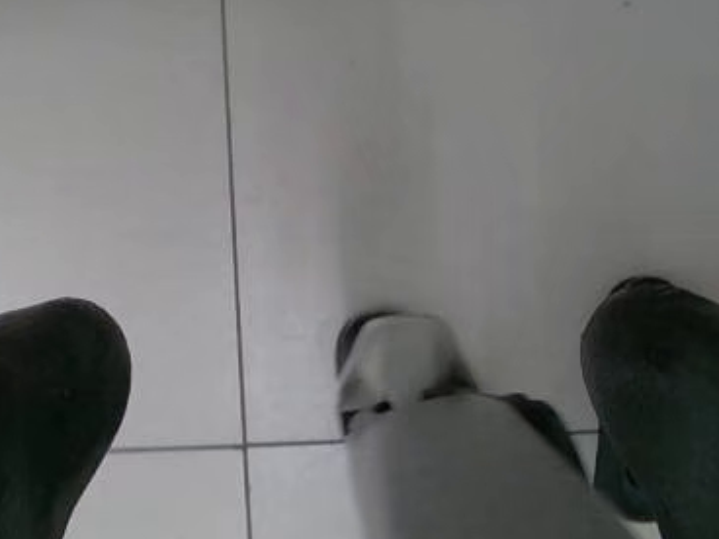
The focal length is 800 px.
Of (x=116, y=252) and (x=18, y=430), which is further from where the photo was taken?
(x=116, y=252)

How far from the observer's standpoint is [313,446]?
63.2 cm

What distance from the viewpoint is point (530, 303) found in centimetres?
62.9

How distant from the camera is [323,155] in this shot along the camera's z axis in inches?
24.21

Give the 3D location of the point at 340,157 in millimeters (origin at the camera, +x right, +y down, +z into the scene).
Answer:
(-14, -86, 616)

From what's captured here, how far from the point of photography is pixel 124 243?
61.3 cm

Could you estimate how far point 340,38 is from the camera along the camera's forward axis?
24.00 inches

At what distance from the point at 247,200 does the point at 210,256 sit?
0.053 meters

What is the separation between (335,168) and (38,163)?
233 mm

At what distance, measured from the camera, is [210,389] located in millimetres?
626

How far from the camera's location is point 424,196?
0.621 m

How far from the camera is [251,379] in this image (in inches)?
24.68

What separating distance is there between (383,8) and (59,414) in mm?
574

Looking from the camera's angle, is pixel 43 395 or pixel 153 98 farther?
pixel 153 98

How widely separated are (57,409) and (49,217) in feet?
1.879

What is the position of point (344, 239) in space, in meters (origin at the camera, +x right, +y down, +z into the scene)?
(-0.011, -0.023, 0.621)

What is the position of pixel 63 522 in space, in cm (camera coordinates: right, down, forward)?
(-3.3, 2.8, 8.5)

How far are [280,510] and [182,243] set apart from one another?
22.8cm

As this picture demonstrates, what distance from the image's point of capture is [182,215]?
61.4cm

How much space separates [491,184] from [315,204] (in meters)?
0.136

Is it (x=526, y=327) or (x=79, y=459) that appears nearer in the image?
(x=79, y=459)
